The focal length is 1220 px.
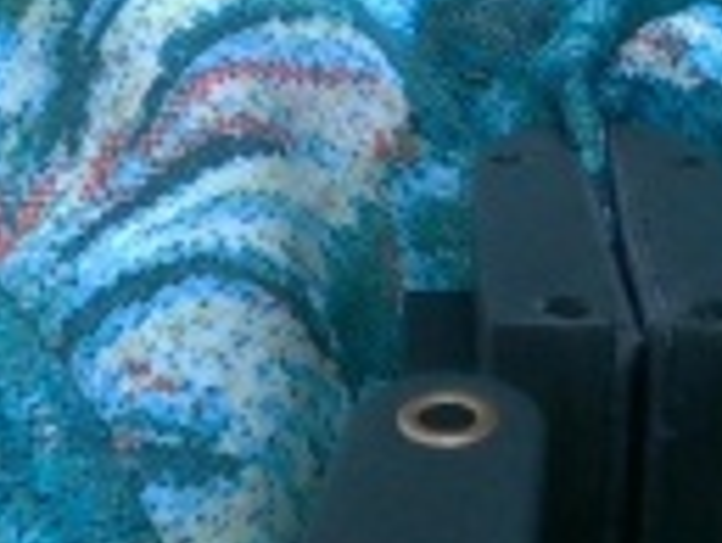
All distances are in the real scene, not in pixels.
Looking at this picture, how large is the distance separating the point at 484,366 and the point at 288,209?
2.5 cm

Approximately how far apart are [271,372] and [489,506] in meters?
0.030

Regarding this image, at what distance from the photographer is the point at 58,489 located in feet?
0.297

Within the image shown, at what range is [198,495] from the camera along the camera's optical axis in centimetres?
8.9

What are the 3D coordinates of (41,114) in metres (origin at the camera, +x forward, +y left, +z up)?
(0.105, 0.027, 0.014)

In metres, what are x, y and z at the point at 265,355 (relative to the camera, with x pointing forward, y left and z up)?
(0.093, 0.007, -0.006)

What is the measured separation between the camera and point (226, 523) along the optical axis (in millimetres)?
88

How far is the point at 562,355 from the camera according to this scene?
0.259ft

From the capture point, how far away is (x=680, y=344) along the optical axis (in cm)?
7.7

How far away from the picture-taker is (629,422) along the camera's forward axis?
8.2 centimetres

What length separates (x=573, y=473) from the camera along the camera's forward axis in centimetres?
8.0

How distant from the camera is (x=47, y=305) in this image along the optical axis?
0.319ft

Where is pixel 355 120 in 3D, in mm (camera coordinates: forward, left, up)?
(103, 0, 13)

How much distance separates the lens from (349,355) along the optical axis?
0.094 m

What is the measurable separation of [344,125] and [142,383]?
2.7cm
